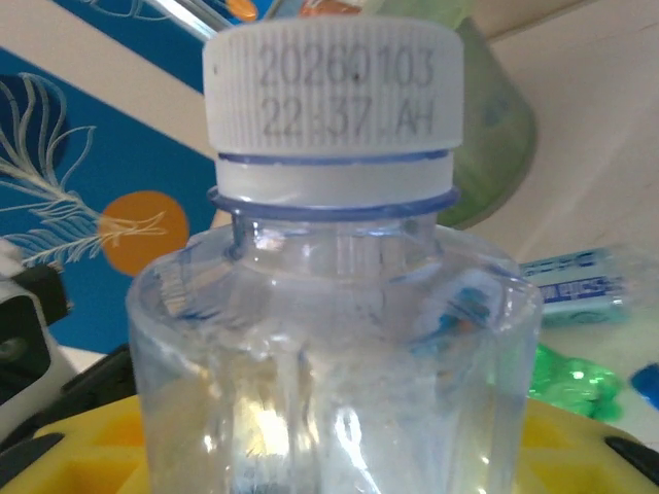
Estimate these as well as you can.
Give the depth of pixel (181,34) relative to the camera.
A: 1.265 m
B: 0.769 m
C: 2.080 m
D: 3.421 m
=> B
please estimate depth for pixel (104,213)
A: 0.350 m
B: 0.701 m
=> B
Of pixel (611,221) and pixel (56,114), which one is farther from the camera?
A: pixel (56,114)
B: pixel (611,221)
=> A
Estimate the distance that separates pixel (91,110) and pixel (104,213).
A: 0.069 m
B: 0.176 m
C: 0.111 m
=> B
Checking: how far is pixel (135,257) from my camera right now?
A: 0.733 m
B: 0.393 m
=> A
Which has the lower depth value, pixel (91,110) or pixel (602,75)?
A: pixel (602,75)
B: pixel (91,110)
=> A
